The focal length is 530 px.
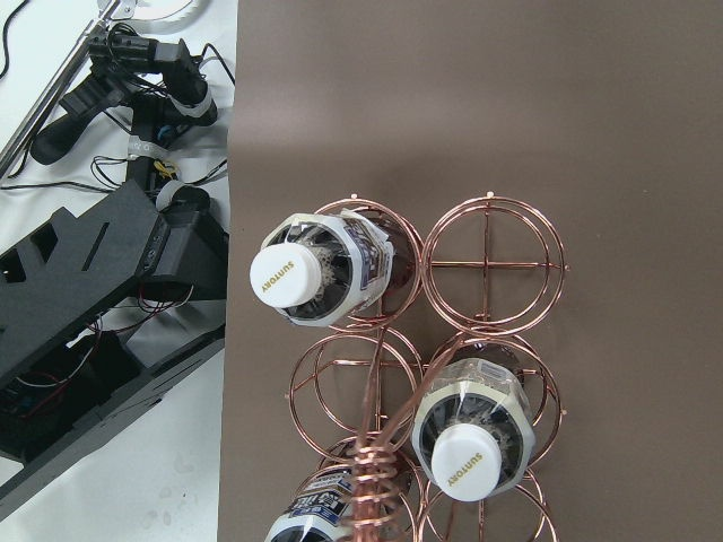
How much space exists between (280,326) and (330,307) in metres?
0.20

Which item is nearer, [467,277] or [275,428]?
[467,277]

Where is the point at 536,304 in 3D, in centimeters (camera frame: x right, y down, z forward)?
(14.1, 2.5, 42.7)

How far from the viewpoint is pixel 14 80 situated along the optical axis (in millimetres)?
611

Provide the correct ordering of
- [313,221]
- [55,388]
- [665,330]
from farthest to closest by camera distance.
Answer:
[55,388]
[665,330]
[313,221]

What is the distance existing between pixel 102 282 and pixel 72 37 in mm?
342

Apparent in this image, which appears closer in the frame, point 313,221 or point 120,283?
point 313,221

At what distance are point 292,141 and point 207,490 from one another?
39.1cm

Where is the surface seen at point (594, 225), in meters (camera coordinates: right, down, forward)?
(0.186, -0.039, 0.420)

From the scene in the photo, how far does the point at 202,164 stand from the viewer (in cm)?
57.4

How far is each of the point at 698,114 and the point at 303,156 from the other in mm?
316

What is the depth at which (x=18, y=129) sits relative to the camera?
57.8 cm

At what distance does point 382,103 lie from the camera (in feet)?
1.46

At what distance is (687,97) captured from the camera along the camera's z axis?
15.94 inches

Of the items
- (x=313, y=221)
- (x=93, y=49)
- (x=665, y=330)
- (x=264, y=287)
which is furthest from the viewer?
(x=93, y=49)

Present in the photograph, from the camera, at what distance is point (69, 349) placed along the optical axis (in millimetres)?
524

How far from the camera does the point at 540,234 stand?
0.42m

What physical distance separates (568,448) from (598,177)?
8.68 inches

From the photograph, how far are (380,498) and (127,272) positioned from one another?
286mm

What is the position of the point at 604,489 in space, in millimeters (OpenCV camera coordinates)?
(196, 174, 424)

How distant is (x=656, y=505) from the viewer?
0.42 m

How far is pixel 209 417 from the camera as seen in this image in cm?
57.9
